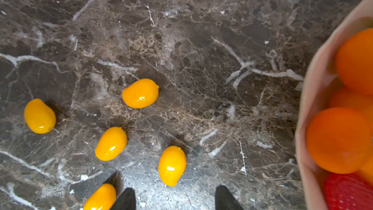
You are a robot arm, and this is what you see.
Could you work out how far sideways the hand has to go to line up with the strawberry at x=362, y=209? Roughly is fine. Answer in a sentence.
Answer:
Relative to the jaws, the side-to-side position of the strawberry at x=362, y=209 is 0.12 m to the right.
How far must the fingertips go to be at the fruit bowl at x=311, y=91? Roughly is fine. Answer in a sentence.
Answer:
Right now, the fruit bowl at x=311, y=91 is 0.11 m from the gripper tips.
